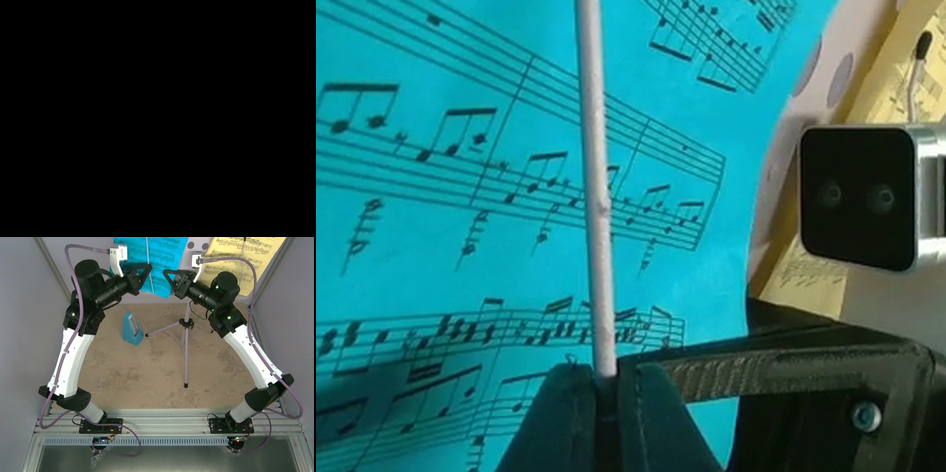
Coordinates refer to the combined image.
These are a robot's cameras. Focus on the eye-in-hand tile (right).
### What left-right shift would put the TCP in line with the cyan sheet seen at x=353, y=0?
Around 0.9 in to the left.

